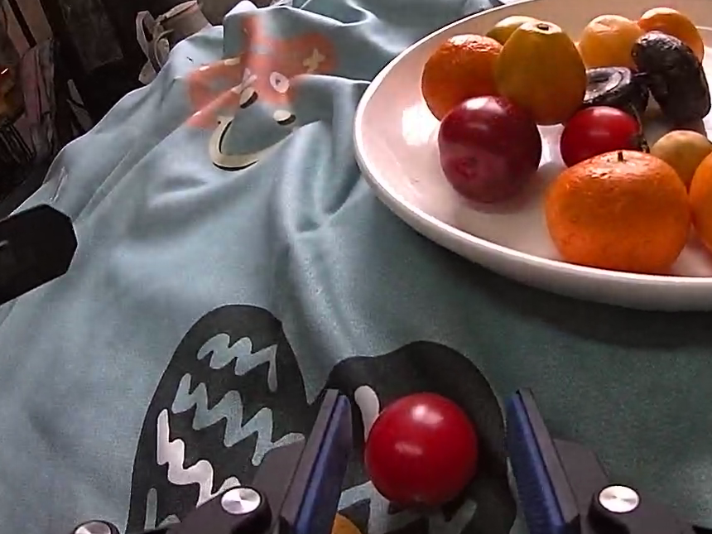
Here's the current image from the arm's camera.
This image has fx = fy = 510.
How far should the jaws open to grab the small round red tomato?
roughly 2.9 centimeters
